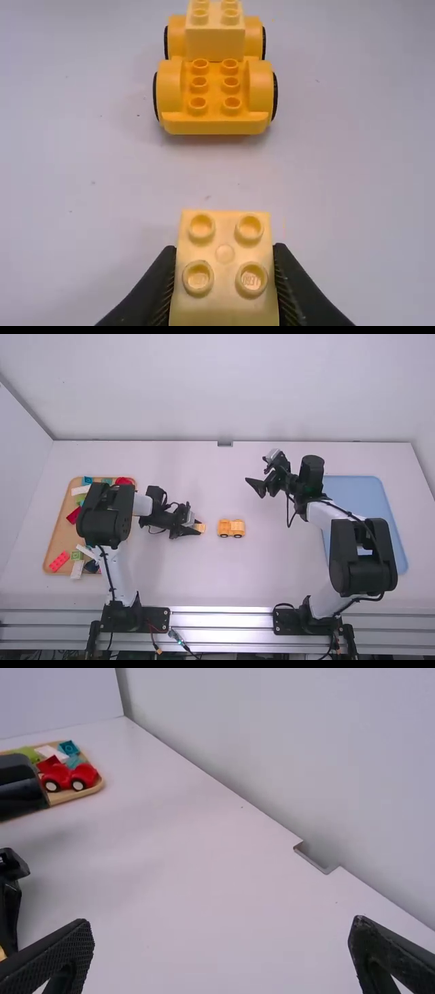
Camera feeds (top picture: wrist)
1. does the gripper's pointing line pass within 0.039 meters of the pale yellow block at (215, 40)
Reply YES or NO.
NO
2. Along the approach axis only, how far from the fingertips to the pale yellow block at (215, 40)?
87 millimeters
